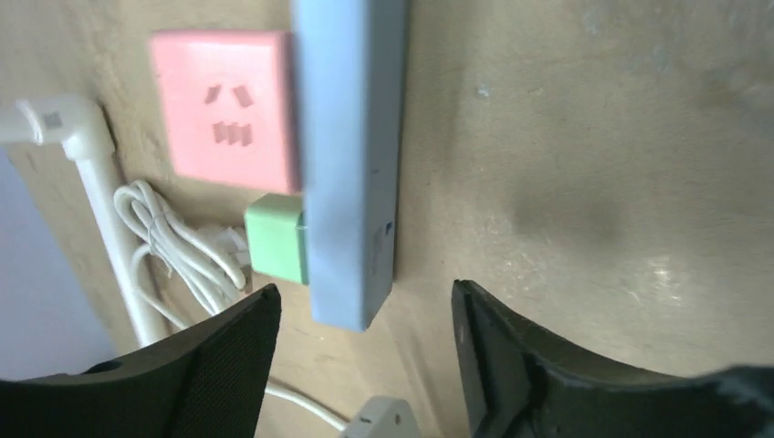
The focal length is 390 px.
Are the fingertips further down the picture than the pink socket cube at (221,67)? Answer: yes
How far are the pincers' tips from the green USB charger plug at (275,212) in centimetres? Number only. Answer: 7.3
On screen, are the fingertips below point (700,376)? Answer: no
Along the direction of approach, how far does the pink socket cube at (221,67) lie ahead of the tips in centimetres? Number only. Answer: 5.3
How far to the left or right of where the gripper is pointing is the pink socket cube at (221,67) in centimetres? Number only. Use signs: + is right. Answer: -5.3
